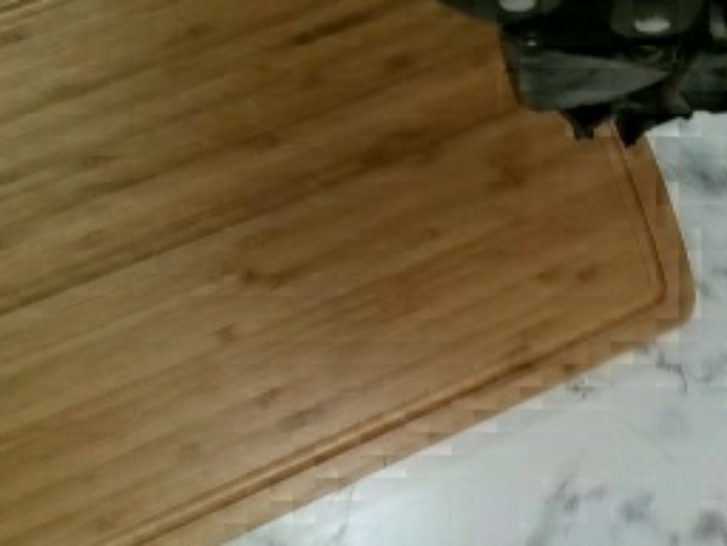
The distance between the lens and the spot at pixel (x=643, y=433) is 17.2 inches.
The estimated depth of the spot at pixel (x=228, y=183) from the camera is 17.2 inches.
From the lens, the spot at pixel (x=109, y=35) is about 17.7 inches away.
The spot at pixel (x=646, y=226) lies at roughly 17.5 inches from the camera.
